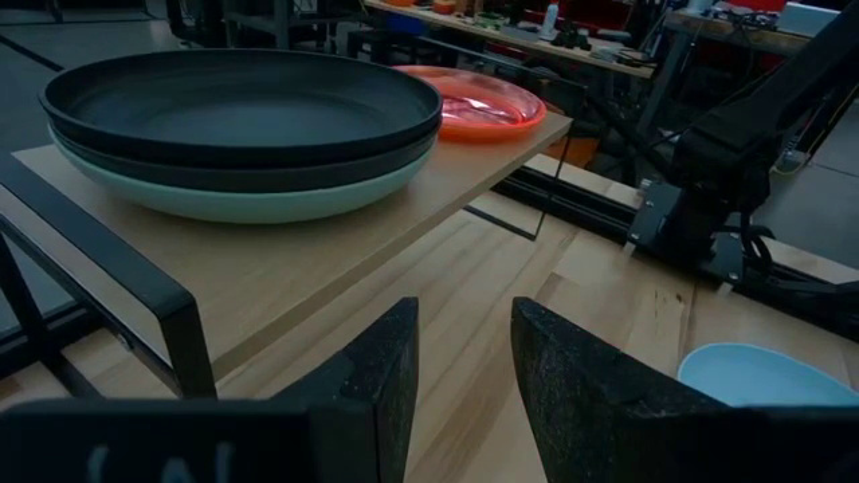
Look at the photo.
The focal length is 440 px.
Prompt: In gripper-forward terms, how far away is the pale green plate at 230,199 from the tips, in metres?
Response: 0.070 m

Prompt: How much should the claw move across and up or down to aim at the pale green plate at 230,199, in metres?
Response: left by 0.090 m, then up by 0.015 m

